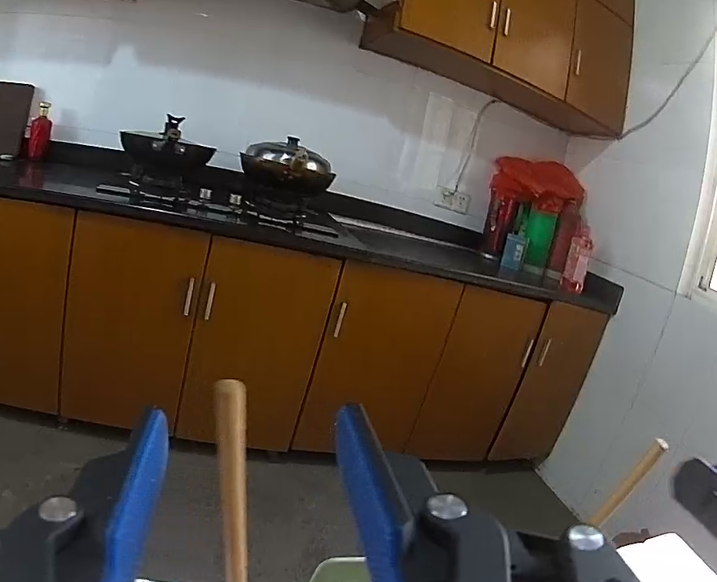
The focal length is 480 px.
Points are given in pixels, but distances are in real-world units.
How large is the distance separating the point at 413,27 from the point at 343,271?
2.801ft

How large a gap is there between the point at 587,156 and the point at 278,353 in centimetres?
167.9

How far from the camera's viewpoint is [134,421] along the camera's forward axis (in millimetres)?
1324

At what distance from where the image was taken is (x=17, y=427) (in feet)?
3.898

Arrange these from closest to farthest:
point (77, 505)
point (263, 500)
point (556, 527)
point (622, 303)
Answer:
point (77, 505)
point (263, 500)
point (556, 527)
point (622, 303)

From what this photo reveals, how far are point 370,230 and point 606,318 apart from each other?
102.9 cm

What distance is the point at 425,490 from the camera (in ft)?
0.280

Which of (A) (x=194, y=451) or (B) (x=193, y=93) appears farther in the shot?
(B) (x=193, y=93)

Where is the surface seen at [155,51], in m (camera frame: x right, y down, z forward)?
(-0.711, -0.908, 1.521)

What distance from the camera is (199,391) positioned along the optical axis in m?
1.359

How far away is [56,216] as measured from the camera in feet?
3.543

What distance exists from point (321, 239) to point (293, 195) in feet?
0.895

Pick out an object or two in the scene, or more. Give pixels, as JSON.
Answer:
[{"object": "wooden chopstick", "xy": [233, 511]}]

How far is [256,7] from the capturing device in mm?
1589

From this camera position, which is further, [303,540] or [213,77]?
[213,77]

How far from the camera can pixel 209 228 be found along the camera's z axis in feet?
4.026

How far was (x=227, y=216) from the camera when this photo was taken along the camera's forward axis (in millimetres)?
1293

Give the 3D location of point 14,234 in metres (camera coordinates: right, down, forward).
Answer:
(-0.912, -0.162, 1.049)
